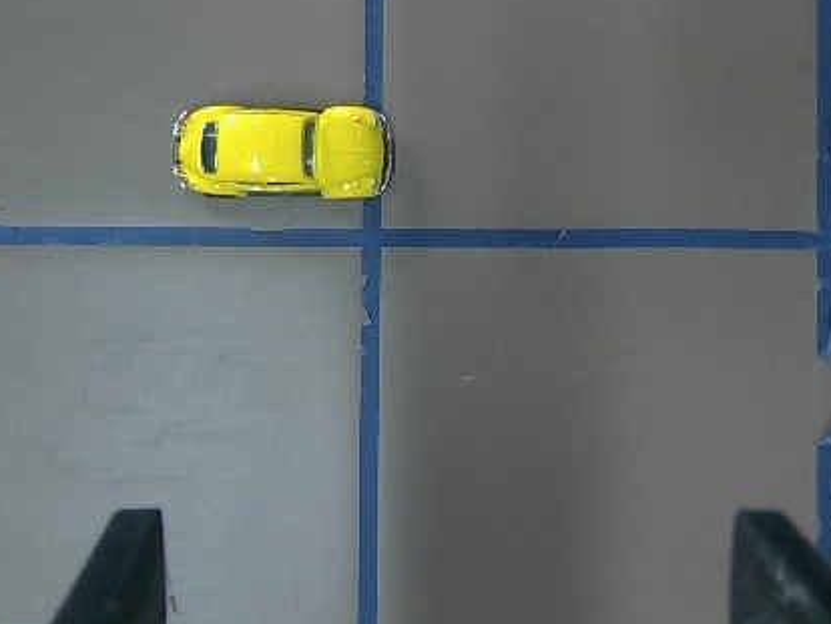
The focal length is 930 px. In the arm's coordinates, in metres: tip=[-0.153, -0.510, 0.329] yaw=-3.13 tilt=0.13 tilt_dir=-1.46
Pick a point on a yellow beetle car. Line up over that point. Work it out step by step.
Yellow beetle car: at (231, 153)
Going straight down, the gripper lands at: (402, 323)
Gap right in the picture ≈ -0.084 m
Gap up in the picture ≈ 0.089 m
Picture right, in the arm's axes = (cos(yaw), sin(yaw)) = (cos(-3.13), sin(-3.13)) = (-1.000, -0.012)
Picture up, in the arm's axes = (-sin(yaw), cos(yaw)) = (0.012, -1.000)
Move = gap right × picture right + gap up × picture up = -0.084 × (-1.000, -0.012) + 0.089 × (0.012, -1.000) = (0.085, -0.088) m
Goal = tip + move = (-0.153, -0.510) + (0.085, -0.088) = (-0.068, -0.598) m
Length of the move = √(0.085² + (-0.088)²) = 0.122 m
Lined up already (within 0.02 m)? 0.122 ≥ 0.02, so no
